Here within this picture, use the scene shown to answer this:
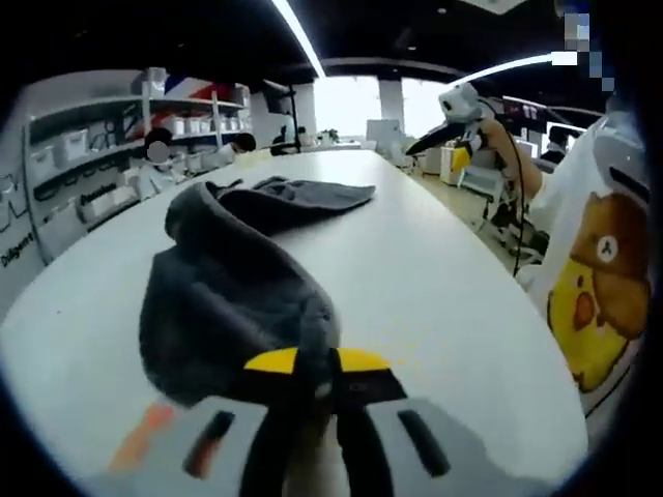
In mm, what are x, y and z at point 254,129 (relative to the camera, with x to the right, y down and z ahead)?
(-1983, -3243, 5050)

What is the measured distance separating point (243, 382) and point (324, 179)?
61.0cm

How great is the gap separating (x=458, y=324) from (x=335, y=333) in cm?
9.8

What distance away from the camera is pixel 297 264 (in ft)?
0.585

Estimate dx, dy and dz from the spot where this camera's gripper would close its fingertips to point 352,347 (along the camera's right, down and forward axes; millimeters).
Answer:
(19, 15, 11)

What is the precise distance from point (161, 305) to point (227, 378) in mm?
92

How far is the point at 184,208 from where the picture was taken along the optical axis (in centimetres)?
19.6

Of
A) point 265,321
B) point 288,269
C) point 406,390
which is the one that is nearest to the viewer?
point 406,390

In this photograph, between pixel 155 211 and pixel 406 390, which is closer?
pixel 406 390

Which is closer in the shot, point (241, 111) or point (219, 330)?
point (219, 330)

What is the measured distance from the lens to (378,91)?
4.918 meters

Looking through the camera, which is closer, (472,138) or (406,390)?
(406,390)

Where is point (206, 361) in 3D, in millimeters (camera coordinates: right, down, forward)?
(-75, 70, 108)

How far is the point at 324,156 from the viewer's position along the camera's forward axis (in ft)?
4.234

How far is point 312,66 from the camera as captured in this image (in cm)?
424.6

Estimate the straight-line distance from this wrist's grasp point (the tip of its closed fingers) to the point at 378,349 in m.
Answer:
0.043

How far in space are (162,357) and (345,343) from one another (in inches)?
5.10

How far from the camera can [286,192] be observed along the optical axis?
16.53 inches

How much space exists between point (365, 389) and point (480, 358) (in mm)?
103

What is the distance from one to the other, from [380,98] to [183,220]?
6.665 m

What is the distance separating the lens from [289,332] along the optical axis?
131 millimetres

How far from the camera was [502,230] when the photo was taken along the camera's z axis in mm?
1828

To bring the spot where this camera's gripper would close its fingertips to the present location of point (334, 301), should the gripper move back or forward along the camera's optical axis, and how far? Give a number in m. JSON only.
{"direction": "forward", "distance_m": 0.056}

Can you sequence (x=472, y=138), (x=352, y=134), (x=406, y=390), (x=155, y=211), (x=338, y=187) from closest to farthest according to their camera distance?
(x=406, y=390) → (x=472, y=138) → (x=338, y=187) → (x=155, y=211) → (x=352, y=134)

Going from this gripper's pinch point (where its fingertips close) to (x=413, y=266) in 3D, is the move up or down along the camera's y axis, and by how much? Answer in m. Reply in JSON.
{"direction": "up", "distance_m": 0.033}

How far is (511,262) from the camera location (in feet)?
5.142

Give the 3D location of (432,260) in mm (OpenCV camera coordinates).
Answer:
(117, 12, 224)
